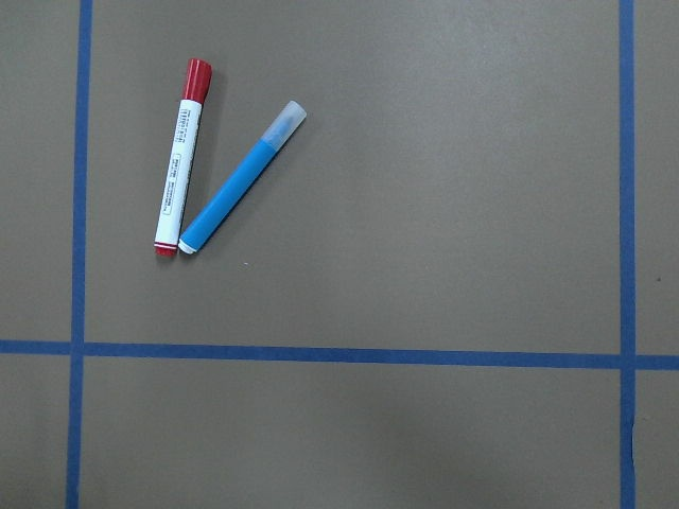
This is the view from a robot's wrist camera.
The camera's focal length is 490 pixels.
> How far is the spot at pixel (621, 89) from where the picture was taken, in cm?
34.3 cm
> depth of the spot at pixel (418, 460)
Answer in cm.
34.4 cm
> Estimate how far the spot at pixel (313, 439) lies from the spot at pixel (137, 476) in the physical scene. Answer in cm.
13.3 cm
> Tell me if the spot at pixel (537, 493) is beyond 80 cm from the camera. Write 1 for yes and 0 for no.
0
